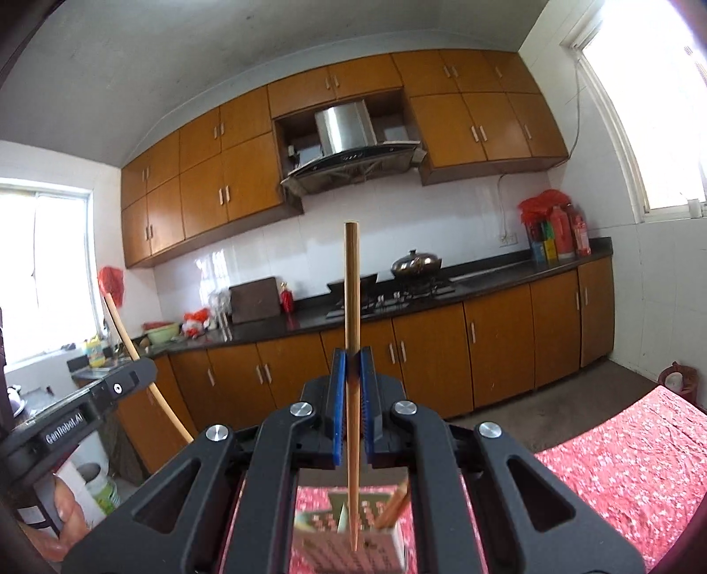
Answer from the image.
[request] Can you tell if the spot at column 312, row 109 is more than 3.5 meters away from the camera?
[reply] No
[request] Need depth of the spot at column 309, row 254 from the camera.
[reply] Approximately 2.02 meters
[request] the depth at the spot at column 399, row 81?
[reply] Approximately 1.46 meters
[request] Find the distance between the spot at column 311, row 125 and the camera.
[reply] Approximately 1.78 meters
